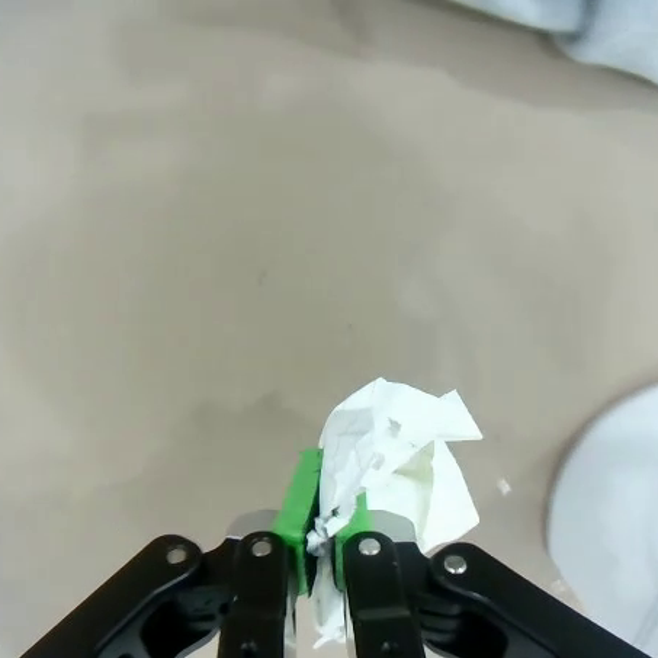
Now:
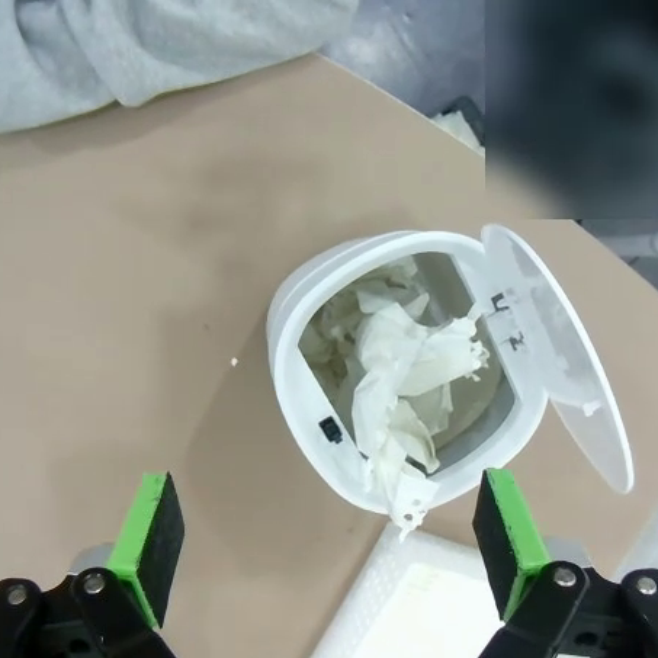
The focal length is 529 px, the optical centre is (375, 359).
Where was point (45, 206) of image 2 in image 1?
[312, 144]
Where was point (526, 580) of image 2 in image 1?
on the gripper
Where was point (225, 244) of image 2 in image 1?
[580, 335]
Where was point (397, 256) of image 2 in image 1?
out of view
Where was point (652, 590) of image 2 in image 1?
on the gripper
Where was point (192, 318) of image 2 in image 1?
[489, 426]
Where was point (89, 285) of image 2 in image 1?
[349, 329]
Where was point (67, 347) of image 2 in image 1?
[263, 420]
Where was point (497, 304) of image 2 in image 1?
out of view
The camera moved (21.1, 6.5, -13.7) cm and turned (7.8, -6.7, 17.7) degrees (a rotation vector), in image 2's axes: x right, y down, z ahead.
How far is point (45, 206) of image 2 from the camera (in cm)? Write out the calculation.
Same point in image 1: (312, 144)
Lens distortion: too large to triangulate
Estimated depth ≈ 30.6 cm
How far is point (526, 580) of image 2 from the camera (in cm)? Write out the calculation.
Same point in image 1: it moves with the camera, so can't triangulate
Estimated depth ≈ 10.2 cm
